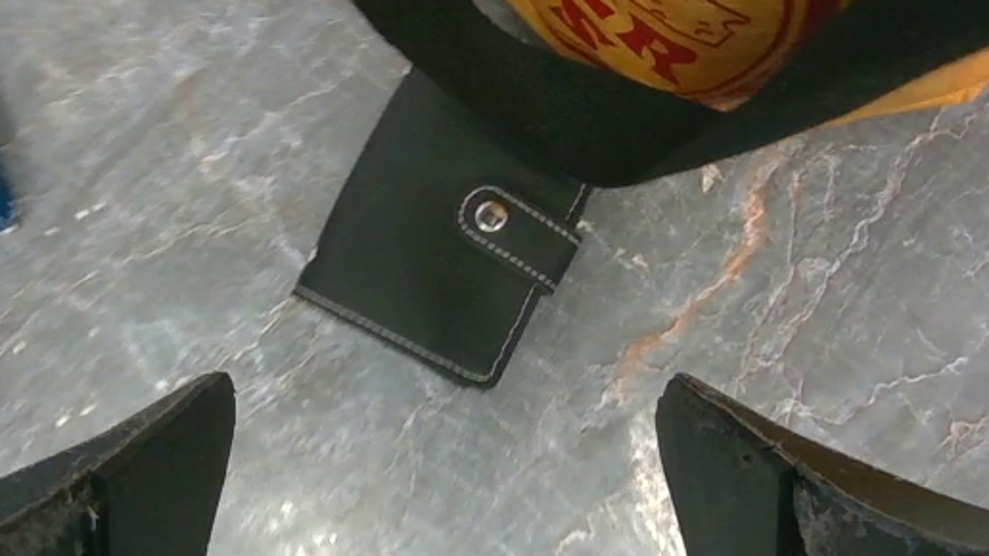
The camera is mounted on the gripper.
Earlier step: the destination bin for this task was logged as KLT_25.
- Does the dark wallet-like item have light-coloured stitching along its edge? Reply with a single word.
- Yes
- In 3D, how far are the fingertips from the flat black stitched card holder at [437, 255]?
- 105 mm
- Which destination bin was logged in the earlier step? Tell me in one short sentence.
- The destination bin was logged as KLT_25.
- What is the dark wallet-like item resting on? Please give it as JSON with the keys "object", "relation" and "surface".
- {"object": "dark wallet-like item", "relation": "on", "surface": "grey marbled surface"}
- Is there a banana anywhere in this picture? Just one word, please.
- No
